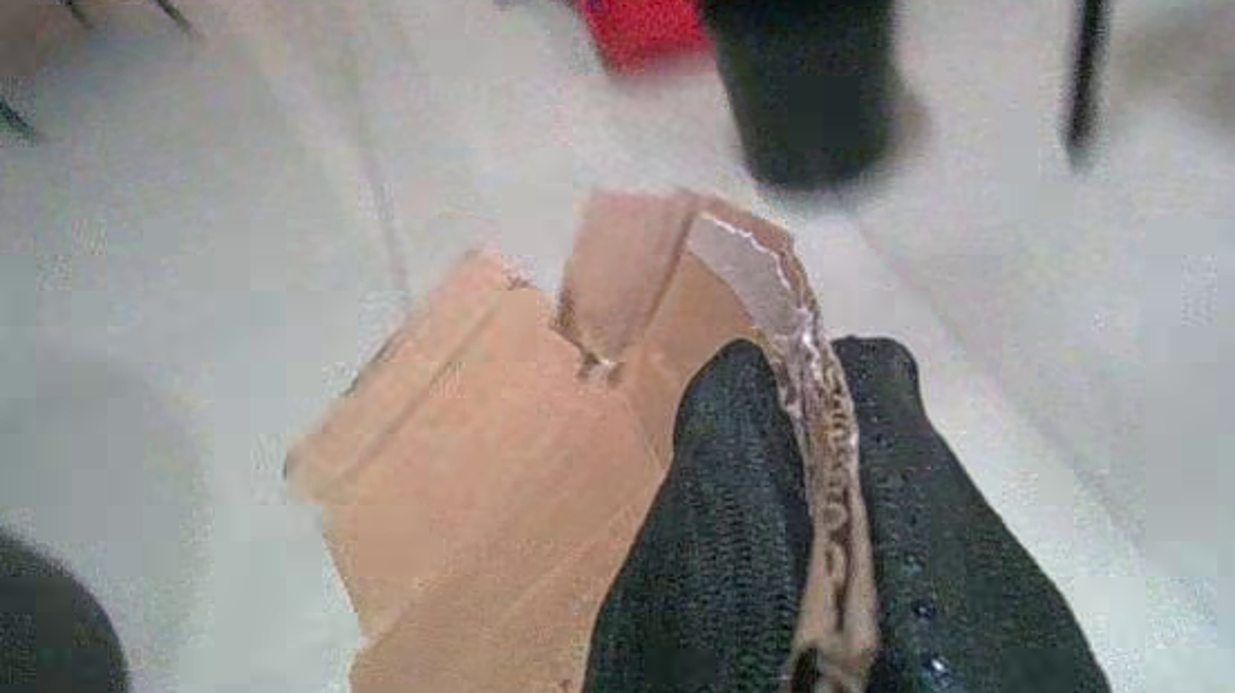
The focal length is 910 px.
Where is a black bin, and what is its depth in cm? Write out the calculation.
Location: (802, 45)
Edges: (728, 91), (891, 43)
Apparent size = √((891 - 728)² + (91 - 43)²) = 170 px
Real size ≈ 19.5 cm
Distance = focal length · real size / apparent size = 910 · 19.5 / 170 = 104.4 cm
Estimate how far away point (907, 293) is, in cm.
100.6
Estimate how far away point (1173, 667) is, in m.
0.71
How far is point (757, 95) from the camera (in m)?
1.05
